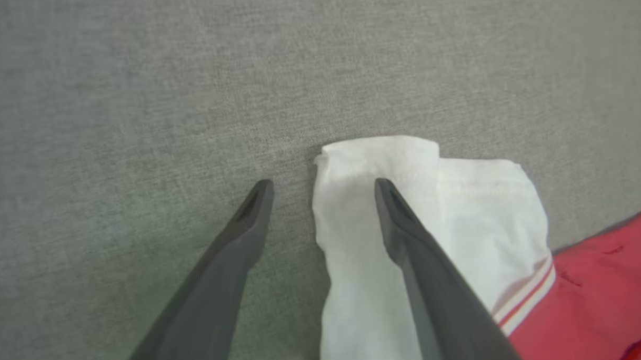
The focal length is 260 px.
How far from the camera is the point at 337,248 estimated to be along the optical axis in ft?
0.362

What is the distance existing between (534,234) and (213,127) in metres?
0.158

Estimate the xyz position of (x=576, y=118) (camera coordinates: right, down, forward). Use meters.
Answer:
(0.161, -0.039, 0.157)

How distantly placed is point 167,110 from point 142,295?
73mm

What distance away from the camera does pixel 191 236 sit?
0.101m

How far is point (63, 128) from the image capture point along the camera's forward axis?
0.292 feet

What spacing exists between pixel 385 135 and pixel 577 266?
0.149 metres

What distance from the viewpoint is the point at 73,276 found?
3.59 inches

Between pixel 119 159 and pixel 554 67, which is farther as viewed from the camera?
pixel 554 67

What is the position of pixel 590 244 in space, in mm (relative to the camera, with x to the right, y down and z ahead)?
(171, 41, 160)

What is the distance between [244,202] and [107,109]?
6.5 cm

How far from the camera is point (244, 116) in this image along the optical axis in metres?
0.105

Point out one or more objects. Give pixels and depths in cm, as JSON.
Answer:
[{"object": "sleeve", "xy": [467, 198], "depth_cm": 12.5}]

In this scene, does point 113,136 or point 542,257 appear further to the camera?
point 542,257

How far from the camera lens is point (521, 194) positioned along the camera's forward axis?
0.421 feet

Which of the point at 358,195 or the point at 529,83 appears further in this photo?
the point at 529,83

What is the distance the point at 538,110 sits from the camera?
0.148m

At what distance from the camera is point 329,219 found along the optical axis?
110mm
